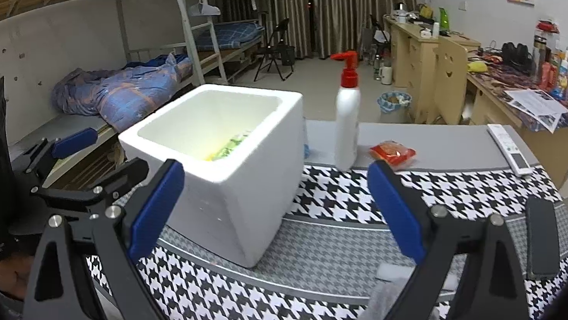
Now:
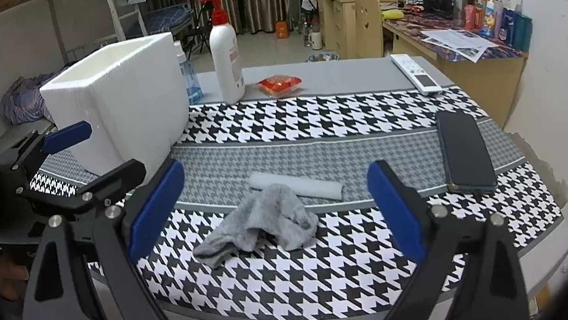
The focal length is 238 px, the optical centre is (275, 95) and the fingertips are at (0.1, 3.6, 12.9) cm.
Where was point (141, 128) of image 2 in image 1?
[264, 210]
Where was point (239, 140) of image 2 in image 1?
[359, 220]
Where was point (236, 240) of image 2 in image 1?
out of view
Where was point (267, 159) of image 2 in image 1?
[390, 245]
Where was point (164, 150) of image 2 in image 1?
[276, 226]
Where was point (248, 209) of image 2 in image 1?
[379, 305]
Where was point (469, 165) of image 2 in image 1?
[545, 254]
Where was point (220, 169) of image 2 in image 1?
[342, 254]
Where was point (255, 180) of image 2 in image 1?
[382, 271]
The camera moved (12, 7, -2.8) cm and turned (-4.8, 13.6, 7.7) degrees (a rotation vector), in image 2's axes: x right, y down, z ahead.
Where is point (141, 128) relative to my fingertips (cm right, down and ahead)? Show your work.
Same point in image 1: (264, 210)
Lens distortion: too large to triangulate
Estimated depth ~ 27.2 cm
Right of the camera ~ -17.3 cm
Down from the camera ~ 4.3 cm
From the fingertips = (right, down, depth) - fingertips = (-17.3, 4.3, 27.2) - (0.1, 3.6, 12.9) = (-17.4, 0.7, 14.3) cm
Is that point where the fingertips would close? no
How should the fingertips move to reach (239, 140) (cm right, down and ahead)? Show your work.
Same point in image 1: (359, 220)
Lens distortion: too large to triangulate
Estimated depth ~ 34.9 cm
Right of the camera ~ -5.3 cm
Down from the camera ~ 6.8 cm
From the fingertips = (right, down, depth) - fingertips = (-5.3, 6.8, 34.9) - (0.1, 3.6, 12.9) = (-5.4, 3.2, 22.0) cm
Is that point where the fingertips would close? no
